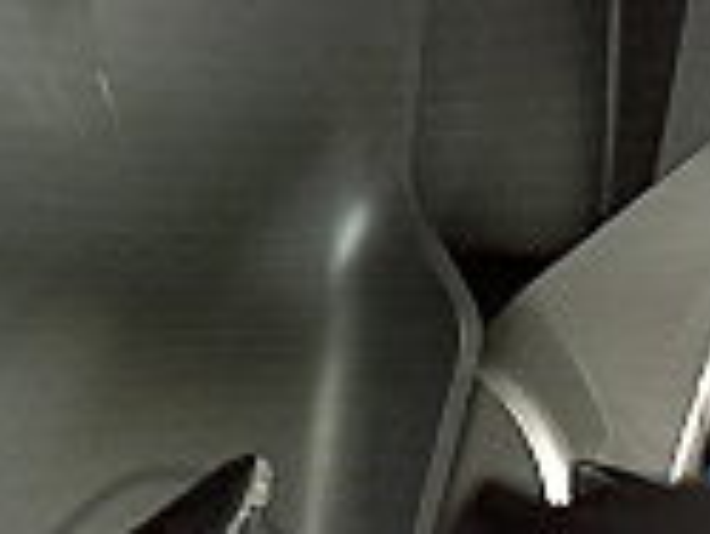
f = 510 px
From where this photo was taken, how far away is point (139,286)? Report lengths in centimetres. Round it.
16 centimetres.

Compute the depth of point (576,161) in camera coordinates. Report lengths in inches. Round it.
13 inches.

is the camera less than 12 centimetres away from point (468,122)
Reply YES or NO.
NO.

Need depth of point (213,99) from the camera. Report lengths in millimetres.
160 millimetres.

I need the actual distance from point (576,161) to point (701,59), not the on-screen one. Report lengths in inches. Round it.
4 inches.

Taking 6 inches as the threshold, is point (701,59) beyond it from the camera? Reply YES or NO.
YES.

